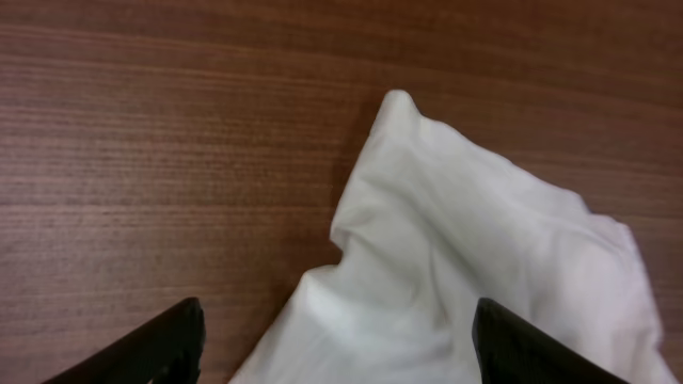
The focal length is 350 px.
Q1. What is the distance between the camera and the spot at pixel (54,287) (m)?
A1. Around 0.132 m

Q2. How far into the scene is the spot at pixel (390,30), counting from the camera (m)?
A2. Around 0.181 m

Q3. Under 0.2 m from the camera, the spot at pixel (77,141)? Write 1 for yes and 0 for no.
A3. 1

Q4. What's the distance to the spot at pixel (428,144) from the camera position (m)?
A4. Around 0.176 m

